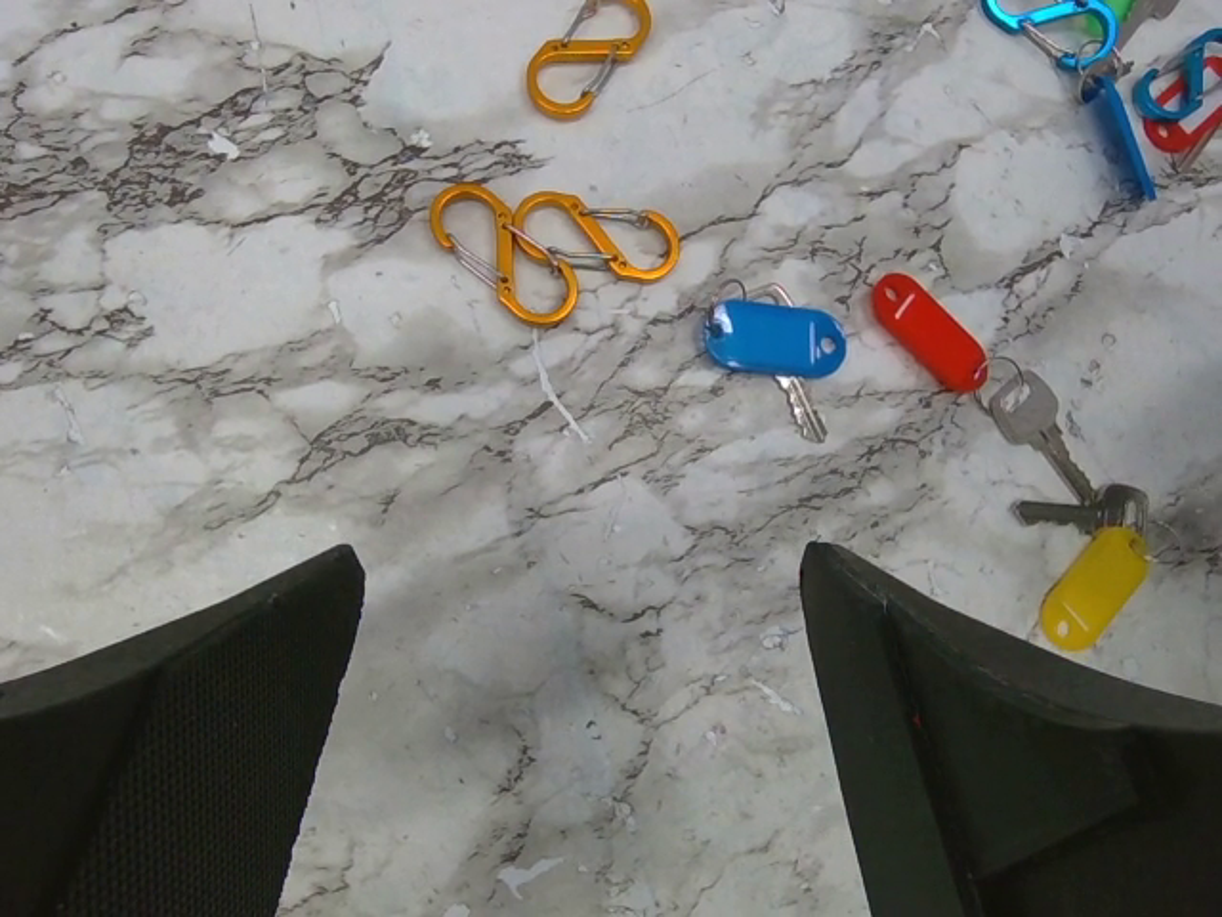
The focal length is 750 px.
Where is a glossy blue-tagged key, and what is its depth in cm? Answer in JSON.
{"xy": [766, 339], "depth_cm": 23.2}
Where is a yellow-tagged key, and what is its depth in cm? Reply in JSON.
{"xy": [1110, 572], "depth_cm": 24.9}
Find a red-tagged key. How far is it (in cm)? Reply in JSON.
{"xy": [909, 314], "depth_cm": 24.4}
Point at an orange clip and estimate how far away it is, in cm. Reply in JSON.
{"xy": [608, 52], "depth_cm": 23.4}
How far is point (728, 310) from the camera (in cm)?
23.0
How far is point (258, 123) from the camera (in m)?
0.22
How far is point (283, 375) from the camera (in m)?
0.21
